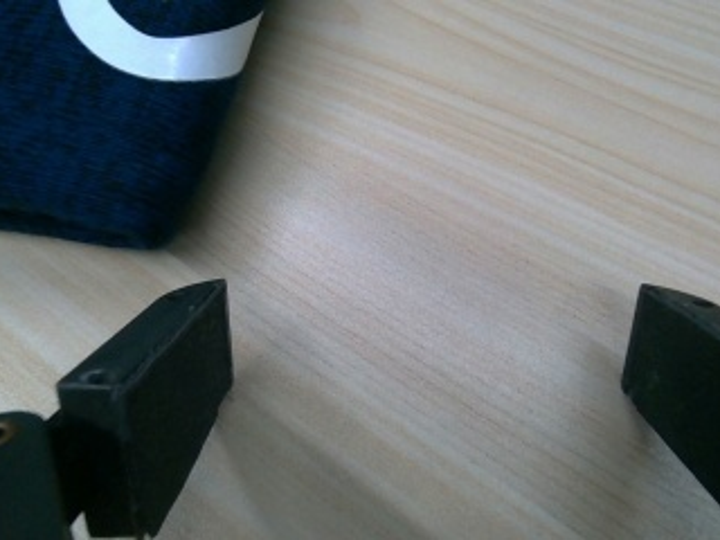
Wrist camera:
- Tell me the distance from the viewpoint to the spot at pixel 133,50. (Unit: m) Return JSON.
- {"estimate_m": 0.130}
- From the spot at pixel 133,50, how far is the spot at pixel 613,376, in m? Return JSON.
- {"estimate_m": 0.143}
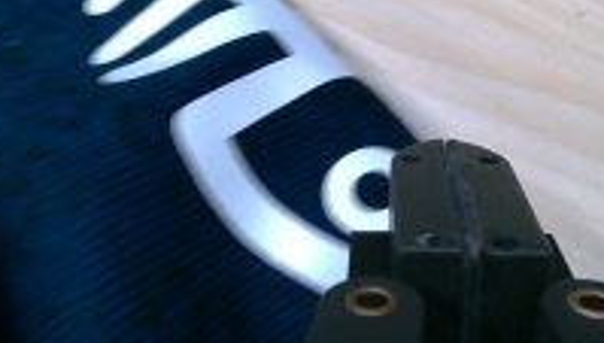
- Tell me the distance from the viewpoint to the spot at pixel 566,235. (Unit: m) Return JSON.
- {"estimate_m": 0.157}
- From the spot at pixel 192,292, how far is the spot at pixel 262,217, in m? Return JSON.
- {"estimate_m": 0.024}
